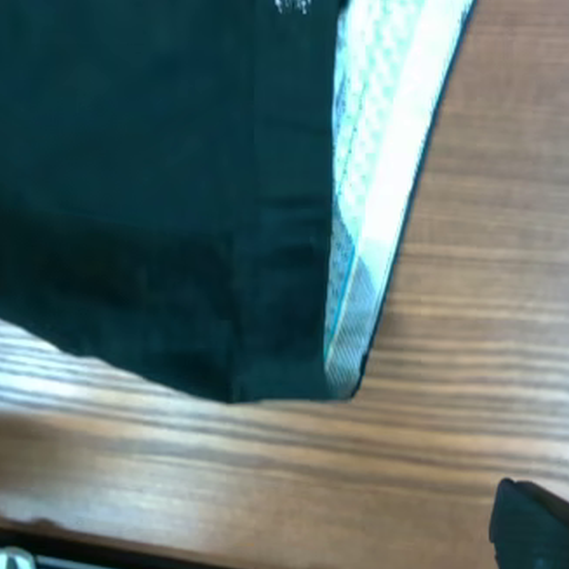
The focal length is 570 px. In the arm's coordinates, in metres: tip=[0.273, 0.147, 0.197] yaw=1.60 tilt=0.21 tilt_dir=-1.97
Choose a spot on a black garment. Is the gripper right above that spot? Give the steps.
Black garment: pixel (32, 153)
Going straight down, the gripper lands at: (330, 234)
Gap right in the image ≈ -0.164 m
Gap up in the image ≈ 0.036 m
Image right, in the arm's axes = (cos(yaw), sin(yaw)) = (cos(1.60), sin(1.60)) = (-0.029, 1.000)
Image up, in the arm's axes = (-sin(yaw), cos(yaw)) = (-1.000, -0.029)
Move = gap right × image right + gap up × image up = -0.164 × (-0.029, 1.000) + 0.036 × (-1.000, -0.029) = (-0.031, -0.165) m
Target = tip + move = (0.273, 0.147) + (-0.031, -0.165) = (0.242, -0.018) m
Length of the move = √((-0.031)² + (-0.165)²) = 0.168 m
Lined up (within 0.02 m)? 0.168 ≥ 0.02, so no
